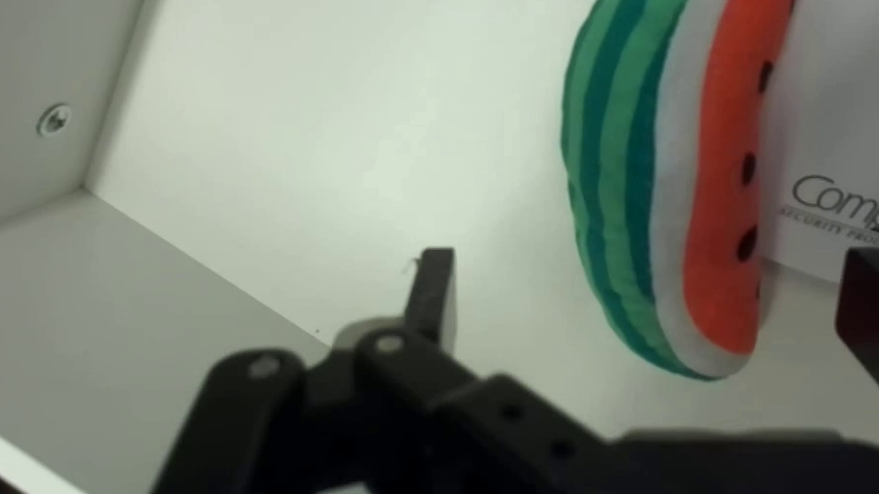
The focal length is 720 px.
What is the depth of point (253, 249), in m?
0.26
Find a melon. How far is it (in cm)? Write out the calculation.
Pixel: (650, 122)
Edge pixels: (562, 101), (760, 128)
Size in the image = sqrt((760 - 562)**2 + (128 - 101)**2) = 200 px
Physical size ~ 4.6 cm
Distance from the camera = focal length * physical size / size in the image = 720 * 4.6 / 200 = 16.6 cm
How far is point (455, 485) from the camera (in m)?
0.10
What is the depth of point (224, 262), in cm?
26.9
